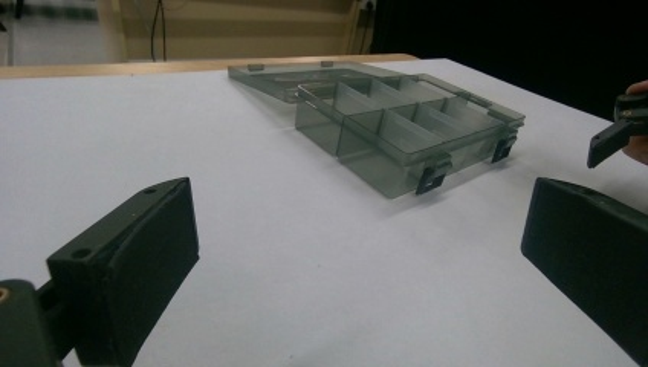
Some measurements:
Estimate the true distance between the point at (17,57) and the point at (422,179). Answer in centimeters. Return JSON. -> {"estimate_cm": 273.0}
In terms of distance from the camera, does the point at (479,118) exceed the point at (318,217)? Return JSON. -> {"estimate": true}
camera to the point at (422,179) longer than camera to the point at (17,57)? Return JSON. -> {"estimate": false}
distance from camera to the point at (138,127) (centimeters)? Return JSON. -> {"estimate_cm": 27.0}
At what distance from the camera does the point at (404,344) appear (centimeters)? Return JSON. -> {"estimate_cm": 15.4}
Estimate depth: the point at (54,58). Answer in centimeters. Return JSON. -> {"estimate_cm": 207.6}
